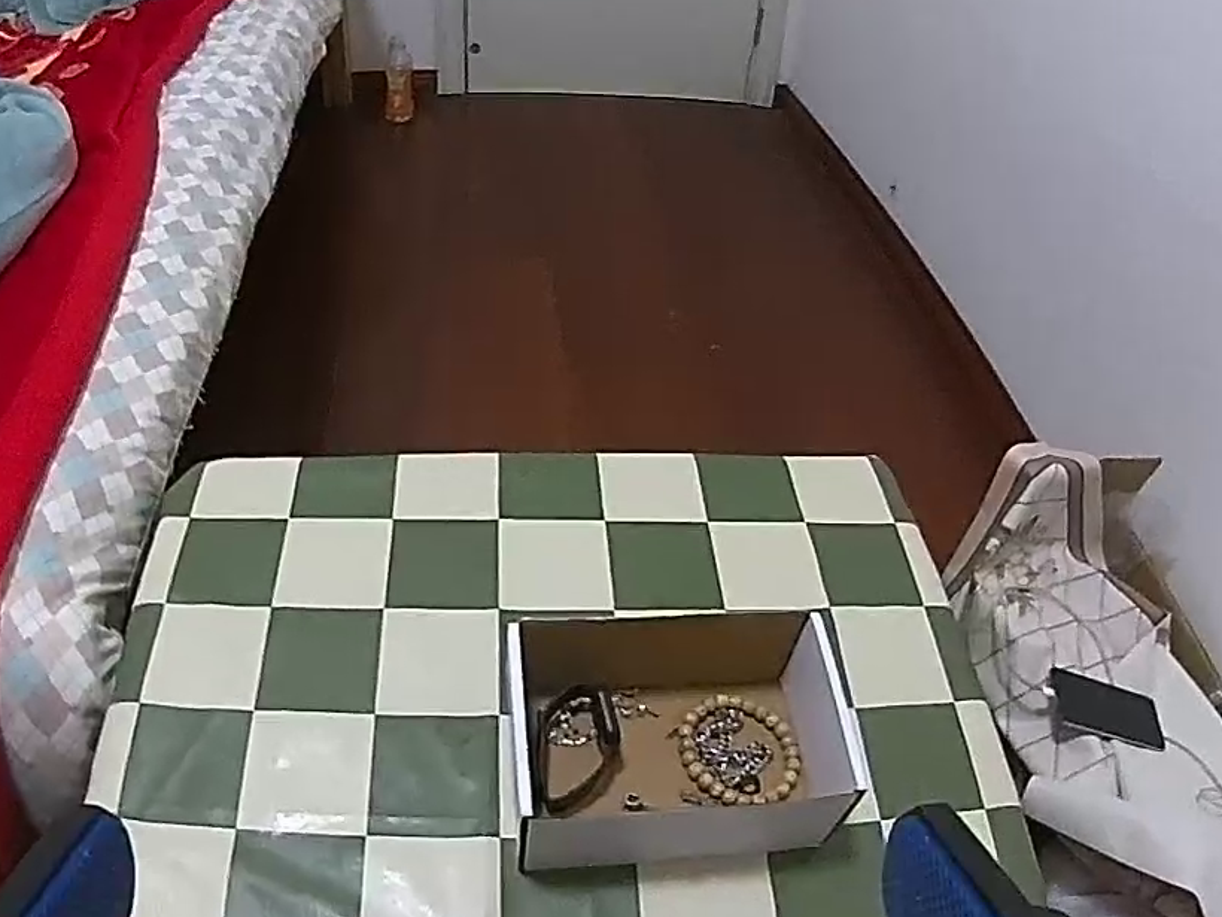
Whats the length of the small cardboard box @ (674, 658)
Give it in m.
Somewhere around 0.192 m.
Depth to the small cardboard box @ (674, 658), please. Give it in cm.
Estimated at 53.1 cm.
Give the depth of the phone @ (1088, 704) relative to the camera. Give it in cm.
I'd estimate 80.6 cm.
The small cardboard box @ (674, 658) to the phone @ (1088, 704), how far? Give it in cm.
58.9 cm or so.
